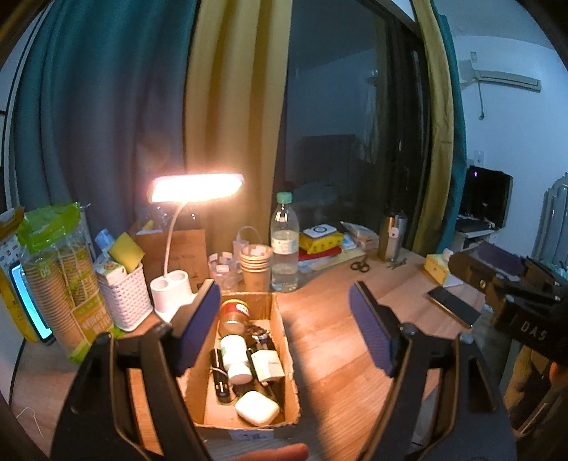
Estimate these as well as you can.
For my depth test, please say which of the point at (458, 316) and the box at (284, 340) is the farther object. the point at (458, 316)
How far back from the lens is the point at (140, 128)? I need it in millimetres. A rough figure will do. around 393 millimeters
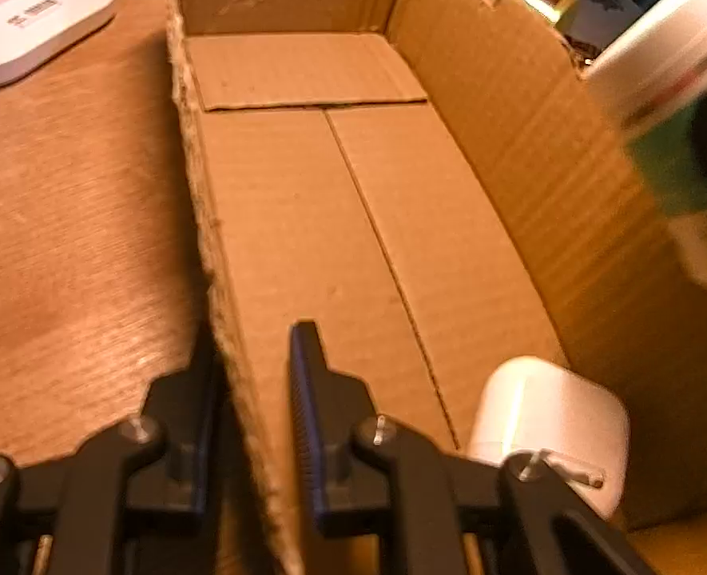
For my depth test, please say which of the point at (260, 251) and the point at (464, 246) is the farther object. the point at (464, 246)
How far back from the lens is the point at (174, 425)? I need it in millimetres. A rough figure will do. around 80 millimeters
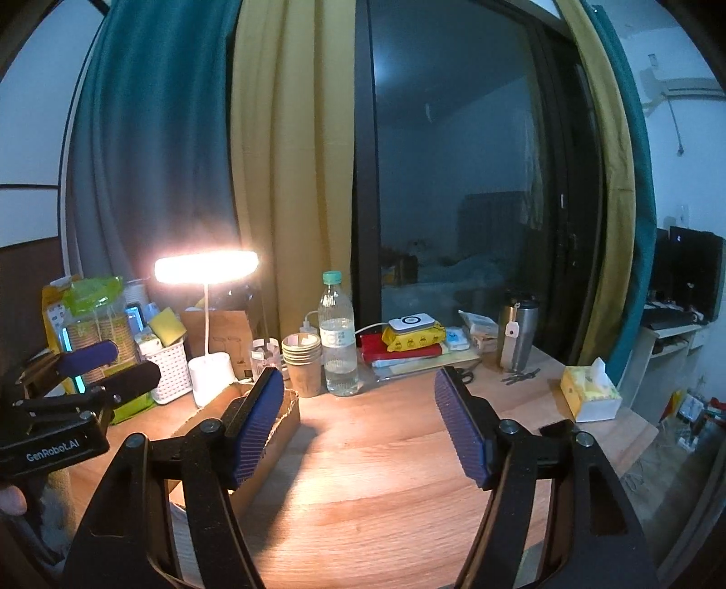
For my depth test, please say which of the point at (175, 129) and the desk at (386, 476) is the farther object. the point at (175, 129)
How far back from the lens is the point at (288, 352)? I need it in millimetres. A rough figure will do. around 474 millimeters
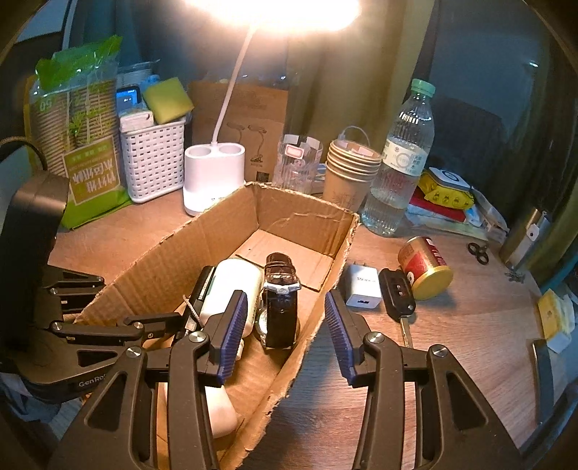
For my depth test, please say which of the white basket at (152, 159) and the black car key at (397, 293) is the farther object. the white basket
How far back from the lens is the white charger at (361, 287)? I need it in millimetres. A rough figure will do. around 211 millimeters
